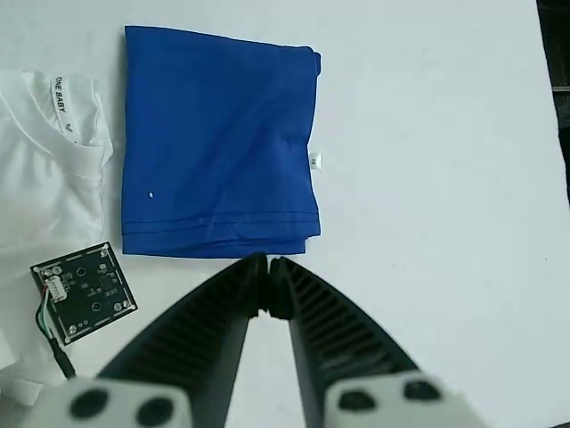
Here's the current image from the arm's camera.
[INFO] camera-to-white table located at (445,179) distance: 377 millimetres.
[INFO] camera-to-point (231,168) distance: 291 millimetres.
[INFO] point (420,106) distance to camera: 378 millimetres.
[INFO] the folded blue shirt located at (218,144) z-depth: 292 millimetres.
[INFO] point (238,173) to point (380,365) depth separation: 206 millimetres.
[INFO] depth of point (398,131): 367 millimetres.
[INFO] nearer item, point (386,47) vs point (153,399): Point (153,399).
